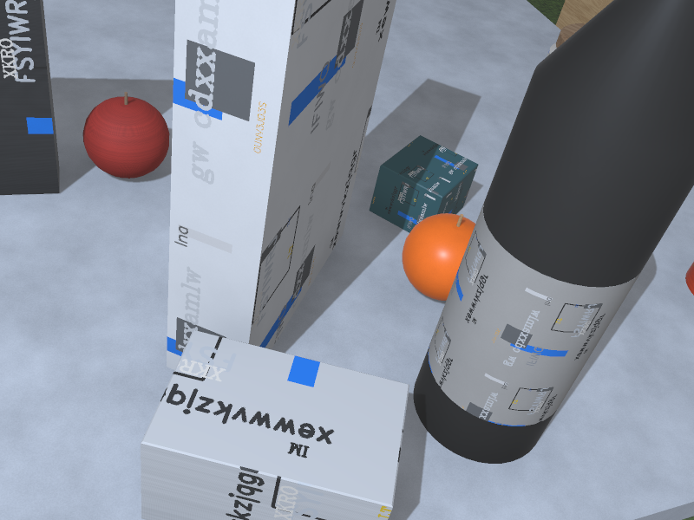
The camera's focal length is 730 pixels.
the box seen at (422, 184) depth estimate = 58.3 centimeters
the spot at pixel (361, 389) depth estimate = 38.8 centimeters
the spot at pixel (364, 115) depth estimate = 50.4 centimeters
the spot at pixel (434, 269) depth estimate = 51.9 centimeters
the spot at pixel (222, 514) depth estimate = 37.1 centimeters
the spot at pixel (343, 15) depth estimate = 36.3 centimeters
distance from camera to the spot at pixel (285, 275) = 45.0 centimeters
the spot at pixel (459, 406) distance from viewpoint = 43.2 centimeters
